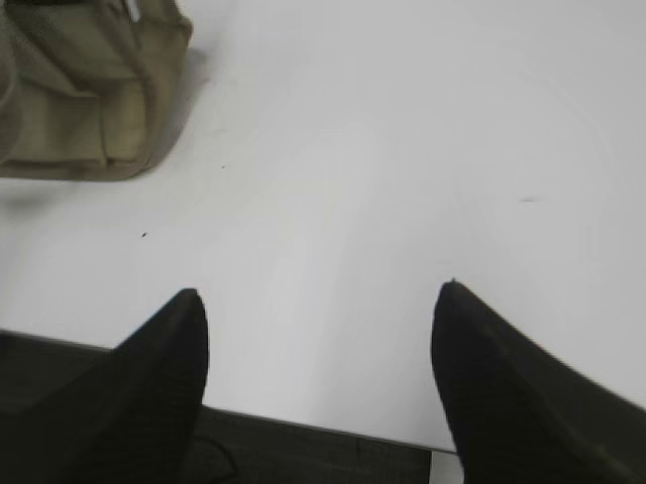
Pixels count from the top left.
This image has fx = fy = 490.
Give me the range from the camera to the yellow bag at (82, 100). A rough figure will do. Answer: 35 centimetres
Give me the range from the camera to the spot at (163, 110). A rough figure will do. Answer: 38 centimetres
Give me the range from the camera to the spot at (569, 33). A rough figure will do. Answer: 47 centimetres
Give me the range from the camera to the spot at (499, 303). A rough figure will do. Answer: 35 centimetres
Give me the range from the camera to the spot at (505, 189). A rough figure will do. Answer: 39 centimetres
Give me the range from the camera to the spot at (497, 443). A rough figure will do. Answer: 8 centimetres
